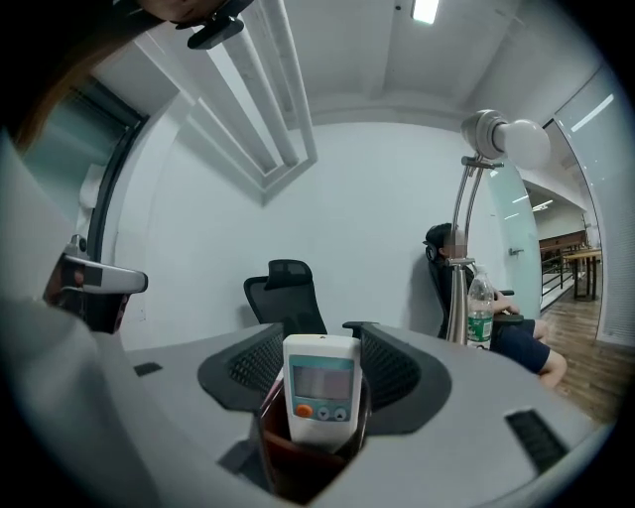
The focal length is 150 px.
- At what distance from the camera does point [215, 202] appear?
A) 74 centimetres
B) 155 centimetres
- A
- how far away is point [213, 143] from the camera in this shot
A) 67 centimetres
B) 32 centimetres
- A
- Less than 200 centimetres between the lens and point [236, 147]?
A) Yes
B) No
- A
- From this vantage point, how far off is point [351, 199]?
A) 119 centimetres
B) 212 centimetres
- A
